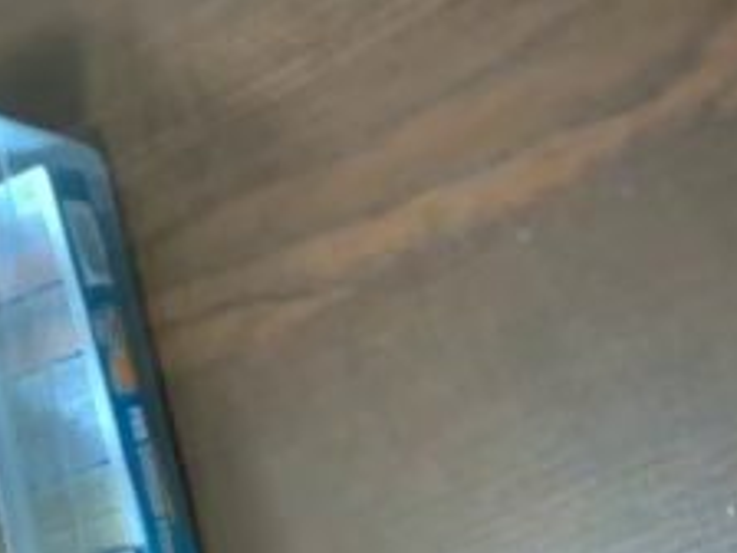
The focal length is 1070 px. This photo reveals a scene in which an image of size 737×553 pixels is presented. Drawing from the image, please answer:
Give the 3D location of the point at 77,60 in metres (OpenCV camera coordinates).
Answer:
(-0.116, -0.087, 0.428)

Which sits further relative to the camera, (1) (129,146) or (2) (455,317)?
(1) (129,146)

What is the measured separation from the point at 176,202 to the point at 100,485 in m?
0.11

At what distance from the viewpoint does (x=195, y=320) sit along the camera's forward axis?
0.40 m

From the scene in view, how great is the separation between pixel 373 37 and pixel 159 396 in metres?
0.15

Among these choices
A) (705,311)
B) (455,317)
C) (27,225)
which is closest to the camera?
(705,311)

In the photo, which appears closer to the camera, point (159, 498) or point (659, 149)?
point (659, 149)

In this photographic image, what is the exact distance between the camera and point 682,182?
0.34 meters

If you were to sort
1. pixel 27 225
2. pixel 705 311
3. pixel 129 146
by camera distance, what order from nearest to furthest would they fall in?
pixel 705 311 → pixel 27 225 → pixel 129 146

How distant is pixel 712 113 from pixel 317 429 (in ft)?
0.56

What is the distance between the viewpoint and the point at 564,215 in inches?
13.78

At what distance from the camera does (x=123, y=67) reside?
420 millimetres

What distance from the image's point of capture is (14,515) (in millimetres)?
360

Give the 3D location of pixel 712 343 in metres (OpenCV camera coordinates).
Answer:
(0.108, 0.021, 0.330)

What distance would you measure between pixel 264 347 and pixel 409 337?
0.183 ft

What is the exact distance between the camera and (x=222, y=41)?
40.3 cm

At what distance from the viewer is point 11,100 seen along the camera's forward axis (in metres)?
0.44

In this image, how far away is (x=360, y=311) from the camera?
37.7 cm

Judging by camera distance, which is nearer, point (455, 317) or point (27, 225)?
point (455, 317)

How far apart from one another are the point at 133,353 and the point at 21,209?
0.07 m

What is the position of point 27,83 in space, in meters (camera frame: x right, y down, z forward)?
(-0.138, -0.079, 0.437)

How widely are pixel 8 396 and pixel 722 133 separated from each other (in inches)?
10.18

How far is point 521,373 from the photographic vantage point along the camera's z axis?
1.161ft
